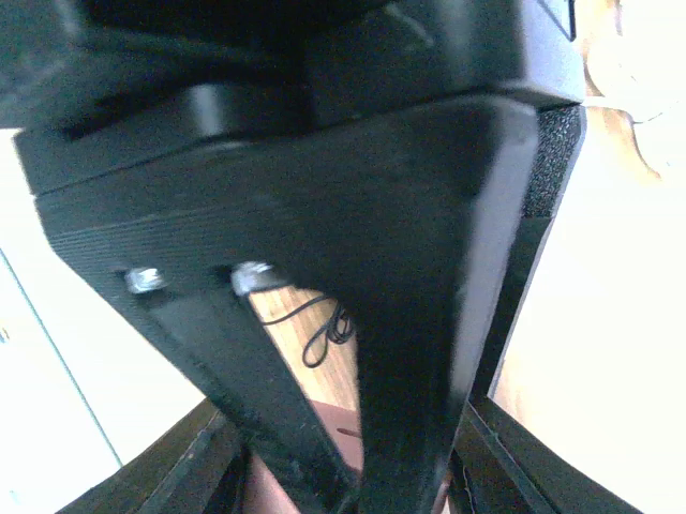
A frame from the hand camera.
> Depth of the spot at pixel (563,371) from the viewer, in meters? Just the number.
0.364
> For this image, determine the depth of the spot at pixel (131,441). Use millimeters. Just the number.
233
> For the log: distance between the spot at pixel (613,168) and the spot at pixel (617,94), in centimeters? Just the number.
6.6
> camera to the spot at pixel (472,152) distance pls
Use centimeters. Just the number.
3.6
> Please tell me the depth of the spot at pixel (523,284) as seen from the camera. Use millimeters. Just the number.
87
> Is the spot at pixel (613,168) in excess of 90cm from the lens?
No
